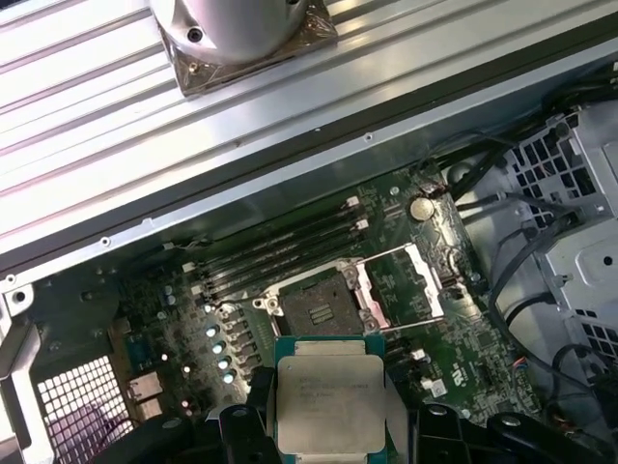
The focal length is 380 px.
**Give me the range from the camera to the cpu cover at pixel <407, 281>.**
328 millimeters

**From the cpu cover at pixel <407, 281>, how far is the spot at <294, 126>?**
176 millimeters

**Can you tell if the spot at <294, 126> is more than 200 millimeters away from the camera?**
yes

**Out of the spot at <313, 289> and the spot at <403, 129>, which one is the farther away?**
the spot at <313, 289>

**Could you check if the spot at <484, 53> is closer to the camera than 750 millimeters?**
yes

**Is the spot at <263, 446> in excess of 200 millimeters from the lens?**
no

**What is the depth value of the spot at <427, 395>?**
321 millimeters

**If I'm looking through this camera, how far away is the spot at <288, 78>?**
369 millimeters

